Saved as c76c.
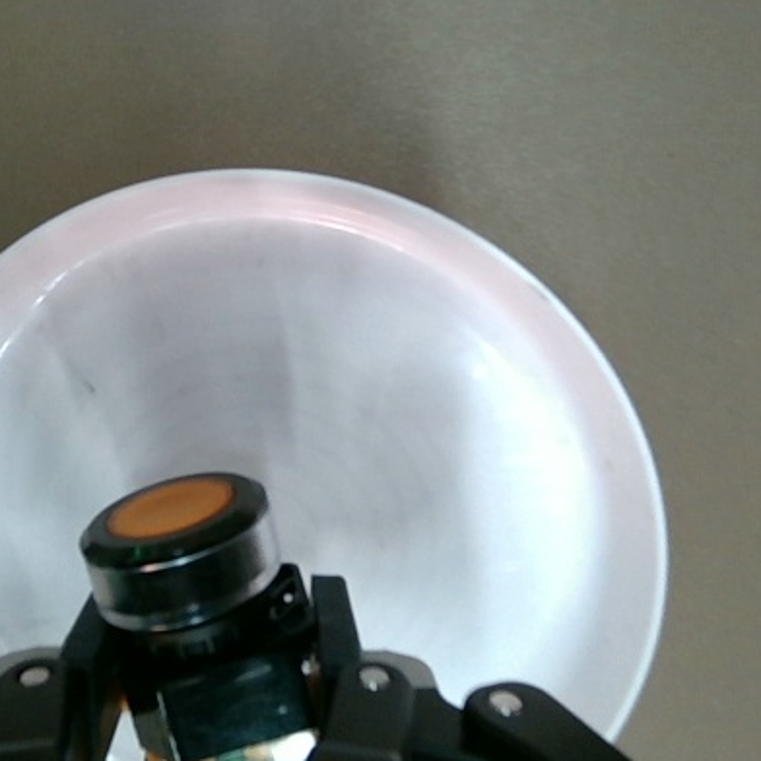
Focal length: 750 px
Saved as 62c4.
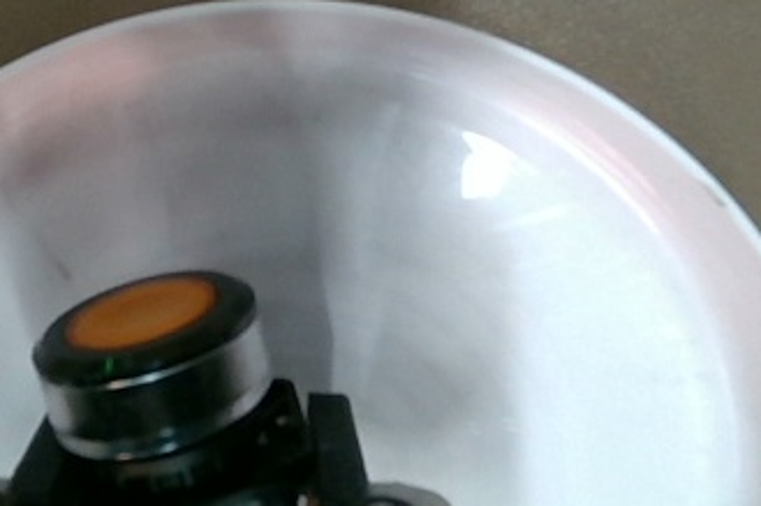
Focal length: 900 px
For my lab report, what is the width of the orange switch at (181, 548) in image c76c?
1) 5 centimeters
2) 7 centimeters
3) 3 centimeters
3)
